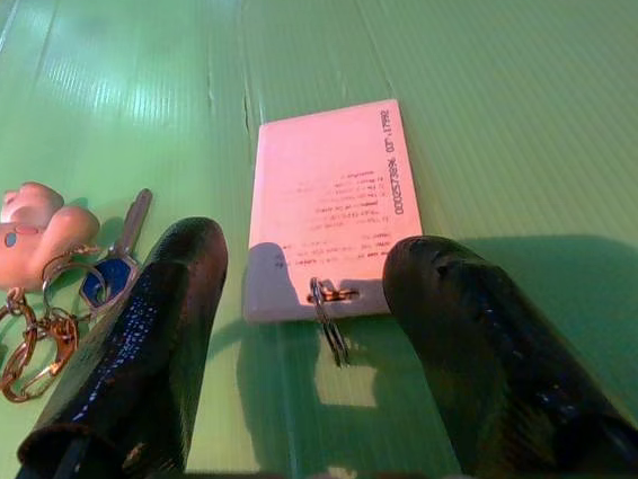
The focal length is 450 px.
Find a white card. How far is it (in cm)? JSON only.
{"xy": [331, 207], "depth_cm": 13.4}
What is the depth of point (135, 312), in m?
0.066
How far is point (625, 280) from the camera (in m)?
0.103
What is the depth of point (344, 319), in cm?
11.8
